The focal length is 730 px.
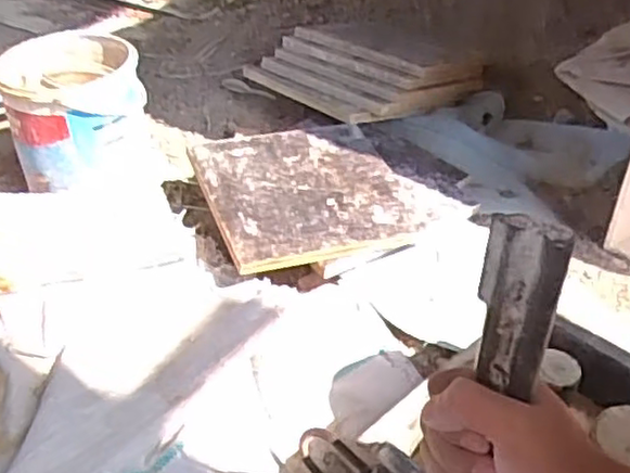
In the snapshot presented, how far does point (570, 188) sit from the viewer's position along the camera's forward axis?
1027 mm

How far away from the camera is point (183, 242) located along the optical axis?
88.4 centimetres

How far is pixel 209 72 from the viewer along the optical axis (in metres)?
1.249

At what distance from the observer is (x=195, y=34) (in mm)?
1369

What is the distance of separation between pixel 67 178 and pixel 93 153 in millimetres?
44

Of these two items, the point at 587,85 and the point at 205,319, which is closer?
the point at 205,319

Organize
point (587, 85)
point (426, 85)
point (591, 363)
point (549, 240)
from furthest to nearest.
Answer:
point (587, 85) → point (426, 85) → point (591, 363) → point (549, 240)

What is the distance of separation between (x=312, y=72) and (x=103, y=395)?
58.8 cm

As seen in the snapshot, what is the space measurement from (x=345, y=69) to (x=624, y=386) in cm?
62.0

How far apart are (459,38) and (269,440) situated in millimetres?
959

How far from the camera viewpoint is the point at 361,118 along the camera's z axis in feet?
3.338

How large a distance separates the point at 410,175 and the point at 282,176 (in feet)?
0.565

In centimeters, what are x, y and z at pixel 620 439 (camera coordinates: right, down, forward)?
(23.6, 15.7, 56.9)

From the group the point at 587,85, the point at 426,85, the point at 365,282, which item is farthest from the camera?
the point at 587,85

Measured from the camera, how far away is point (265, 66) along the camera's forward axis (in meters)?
1.111

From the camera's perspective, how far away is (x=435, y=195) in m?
0.943

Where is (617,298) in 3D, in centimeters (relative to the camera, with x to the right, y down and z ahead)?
(34.6, 7.1, 84.0)

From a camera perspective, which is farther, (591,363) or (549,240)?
(591,363)

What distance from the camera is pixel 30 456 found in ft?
2.092

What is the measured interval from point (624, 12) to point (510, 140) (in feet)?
2.098

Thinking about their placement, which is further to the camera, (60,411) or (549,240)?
(60,411)

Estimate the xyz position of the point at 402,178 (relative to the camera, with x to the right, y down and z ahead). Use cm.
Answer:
(11.4, -7.5, 95.0)

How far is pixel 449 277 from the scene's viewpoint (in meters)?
0.865
